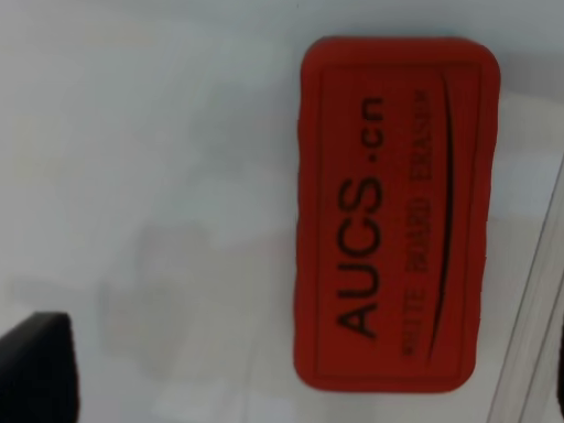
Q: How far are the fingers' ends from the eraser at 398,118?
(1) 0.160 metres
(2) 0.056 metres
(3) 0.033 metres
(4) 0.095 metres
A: 4
